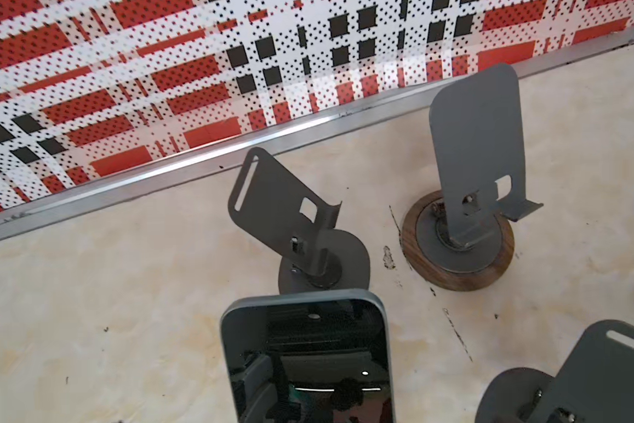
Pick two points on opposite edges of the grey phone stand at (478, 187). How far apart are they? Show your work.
Real size ≈ 16.0 cm
Edges: (454, 290), (507, 65)
Size in pixels = √((507 − 454)² + (290 − 65)²) = 231 px
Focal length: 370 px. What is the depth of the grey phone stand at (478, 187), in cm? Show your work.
Distance from the camera = focal length × real size / size in pixels = 370 × 16.0 / 231 = 25.6 cm
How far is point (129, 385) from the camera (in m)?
0.311
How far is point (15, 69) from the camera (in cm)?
33.3
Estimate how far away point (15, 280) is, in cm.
37.4
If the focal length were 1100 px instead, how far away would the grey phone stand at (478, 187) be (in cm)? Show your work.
Distance from the camera = focal length × real size / size in pixels = 1100 × 16.0 / 231 = 76.2 cm
